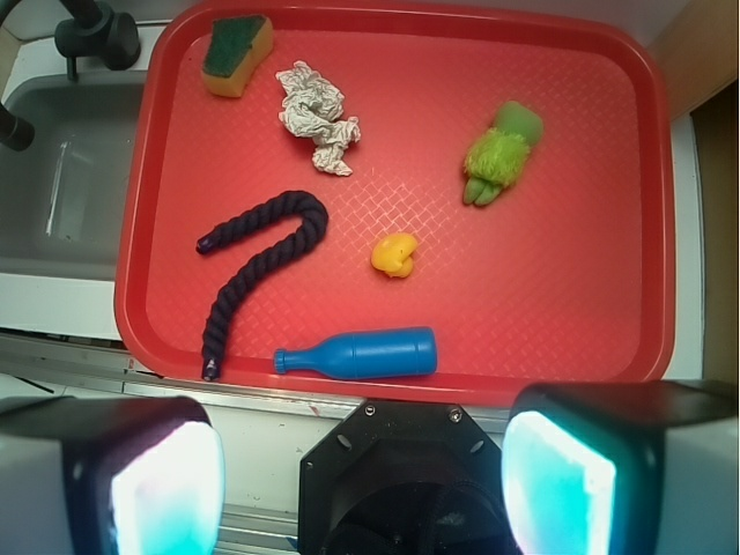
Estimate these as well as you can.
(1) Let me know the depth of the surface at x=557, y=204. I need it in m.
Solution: Looks like 0.278 metres.
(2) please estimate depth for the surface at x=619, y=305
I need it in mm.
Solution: That's 269 millimetres.
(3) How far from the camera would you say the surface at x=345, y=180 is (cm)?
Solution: It's roughly 29.0 centimetres from the lens.
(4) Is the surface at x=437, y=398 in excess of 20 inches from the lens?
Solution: no
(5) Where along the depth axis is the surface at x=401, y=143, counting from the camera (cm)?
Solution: Close to 29.1 centimetres.
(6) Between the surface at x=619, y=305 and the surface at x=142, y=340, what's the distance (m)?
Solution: I'd say 0.352 metres.
